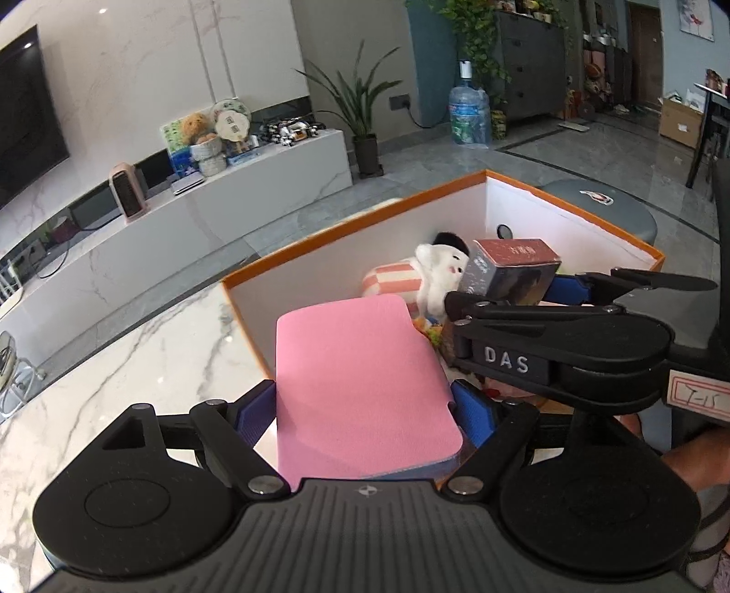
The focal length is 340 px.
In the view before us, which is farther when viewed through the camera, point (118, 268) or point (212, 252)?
point (212, 252)

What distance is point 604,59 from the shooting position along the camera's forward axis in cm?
280.0

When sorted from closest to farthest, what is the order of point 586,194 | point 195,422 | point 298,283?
point 195,422, point 298,283, point 586,194

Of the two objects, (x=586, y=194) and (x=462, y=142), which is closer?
(x=586, y=194)

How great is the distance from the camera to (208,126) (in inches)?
49.53

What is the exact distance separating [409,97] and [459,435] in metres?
2.279

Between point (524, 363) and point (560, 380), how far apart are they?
15mm

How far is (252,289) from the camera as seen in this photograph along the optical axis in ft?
0.864

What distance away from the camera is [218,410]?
0.095 metres

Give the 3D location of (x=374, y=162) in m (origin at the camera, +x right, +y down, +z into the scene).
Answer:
(0.042, -0.759, 1.704)

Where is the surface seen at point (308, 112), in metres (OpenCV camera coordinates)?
(-0.311, -1.028, 1.596)

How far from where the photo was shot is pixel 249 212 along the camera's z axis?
142.0cm

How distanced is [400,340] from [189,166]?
1.605 m

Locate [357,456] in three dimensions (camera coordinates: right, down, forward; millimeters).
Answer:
(-4, 56, 117)

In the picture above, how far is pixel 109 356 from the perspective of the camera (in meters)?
0.379

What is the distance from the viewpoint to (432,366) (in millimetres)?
139

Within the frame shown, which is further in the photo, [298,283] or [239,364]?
[239,364]

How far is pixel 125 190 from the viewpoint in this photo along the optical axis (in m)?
1.034

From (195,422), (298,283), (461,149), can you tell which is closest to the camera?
(195,422)

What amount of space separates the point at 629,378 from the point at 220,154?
5.205ft

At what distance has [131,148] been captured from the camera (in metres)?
1.145

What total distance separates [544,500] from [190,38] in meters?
1.786

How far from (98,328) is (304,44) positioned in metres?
1.708
